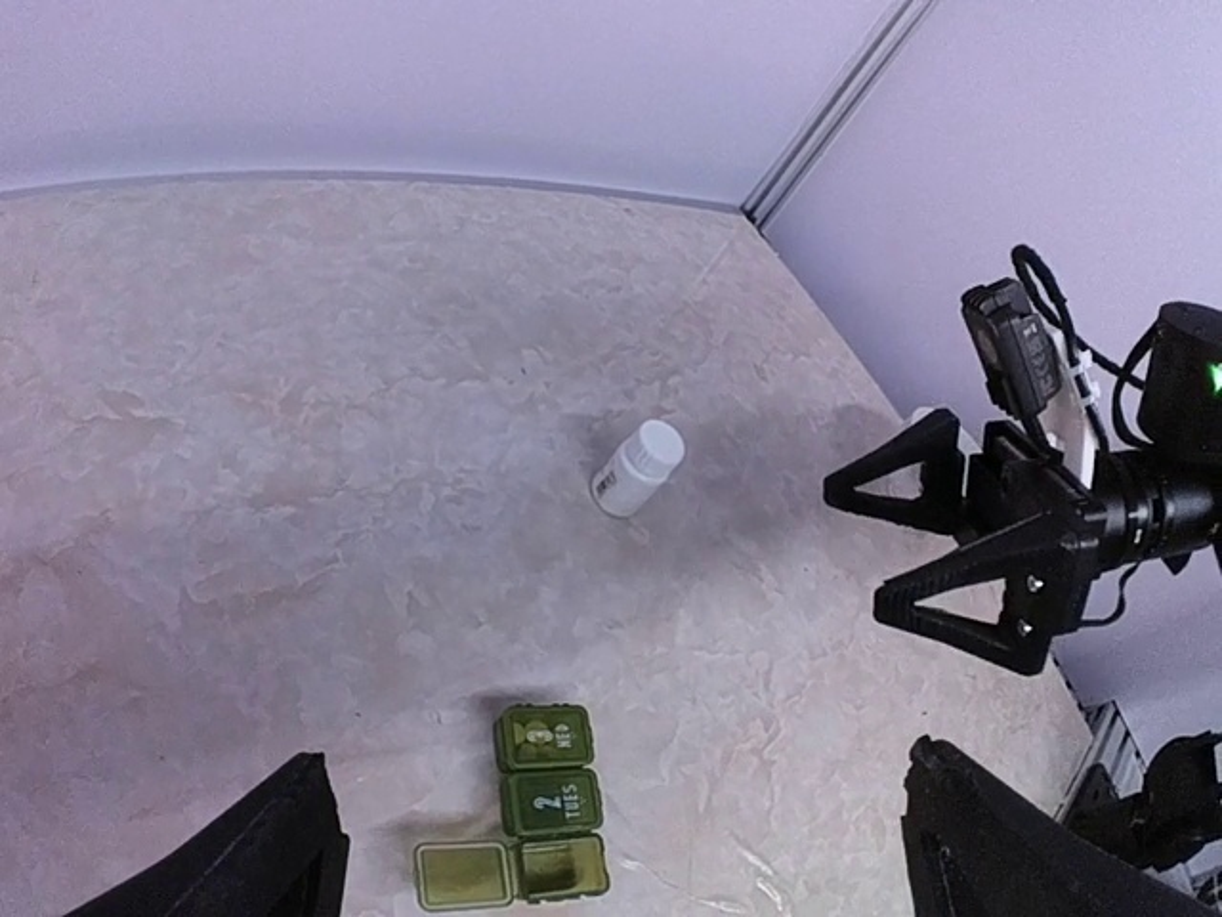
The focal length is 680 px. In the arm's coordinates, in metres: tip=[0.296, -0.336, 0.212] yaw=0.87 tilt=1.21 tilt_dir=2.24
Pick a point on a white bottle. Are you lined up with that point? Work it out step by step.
White bottle: at (638, 469)
Going straight down, the gripper lands at: (393, 872)
Offset right in the image ~ 0.097 m
Offset up in the image ~ 0.214 m
Image right, in the arm's axes = (cos(yaw), sin(yaw)) = (cos(0.87), sin(0.87)) = (0.645, 0.764)
Image up, in the arm's axes = (-sin(yaw), cos(yaw)) = (-0.764, 0.645)
Move = offset right * image right + offset up * image up = 0.097 * (0.645, 0.764) + 0.214 * (-0.764, 0.645) = (-0.101, 0.212) m
Target = tip + move = (0.296, -0.336) + (-0.101, 0.212) = (0.195, -0.124) m
Length of the move = sqrt((-0.101)**2 + 0.212**2) = 0.235 m
Lined up (within 0.02 m)? 0.235 >= 0.02, so no
